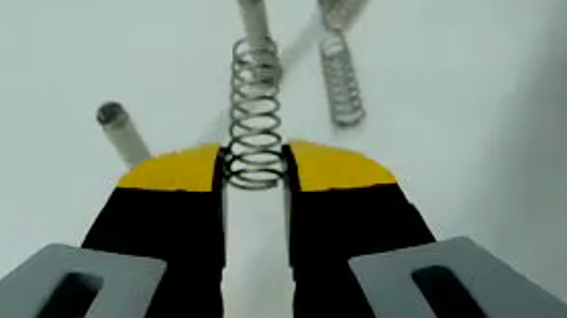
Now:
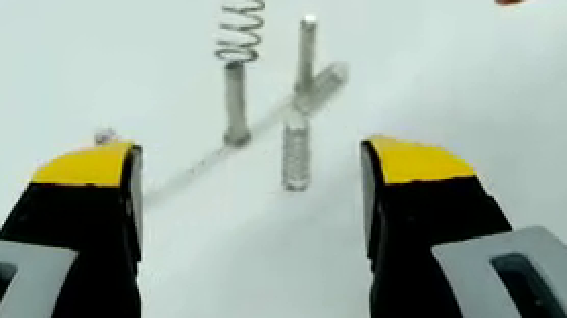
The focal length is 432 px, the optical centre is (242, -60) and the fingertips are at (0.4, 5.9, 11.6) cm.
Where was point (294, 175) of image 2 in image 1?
[343, 109]
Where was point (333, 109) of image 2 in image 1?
[368, 20]
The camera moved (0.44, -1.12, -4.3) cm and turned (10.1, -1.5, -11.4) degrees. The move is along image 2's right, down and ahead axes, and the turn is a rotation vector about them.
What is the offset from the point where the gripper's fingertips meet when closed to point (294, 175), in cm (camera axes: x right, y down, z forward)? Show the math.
In image 1: (343, 109)
Lens distortion: too large to triangulate
Estimated depth: about 21.7 cm
Right of the camera: about 3.0 cm
Down from the camera: about 13.3 cm
From the fingertips = (right, down, depth) - fingertips = (3.0, 13.3, 21.7) - (0.4, 5.9, 11.6) = (2.6, 7.4, 10.1) cm
Between the fingers? no
